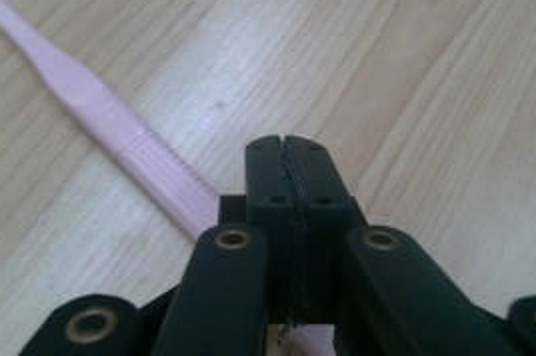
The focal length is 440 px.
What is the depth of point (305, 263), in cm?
8.3
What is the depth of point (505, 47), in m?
0.14
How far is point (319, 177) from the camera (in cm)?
9.1
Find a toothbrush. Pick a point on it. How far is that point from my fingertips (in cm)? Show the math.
Where the fingertips would meet: pixel (292, 187), depth ≈ 11.2 cm
Toothbrush: pixel (135, 145), depth ≈ 11.9 cm
Forward = object depth - fingertip depth = 11.9 - 11.2 = 0.7 cm
Right of the fingertips ≈ -4.3 cm
Down from the fingertips ≈ -1.2 cm
Total distance = √(forward² + right² + down²) = √(0.7² + (-4.3)² + (-1.2)²) = 4.5 cm
